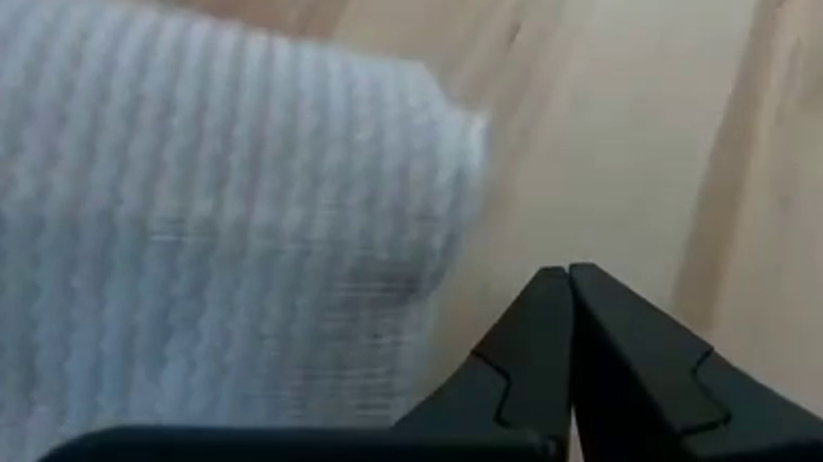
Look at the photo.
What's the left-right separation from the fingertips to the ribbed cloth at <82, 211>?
About 68 mm left, I think.
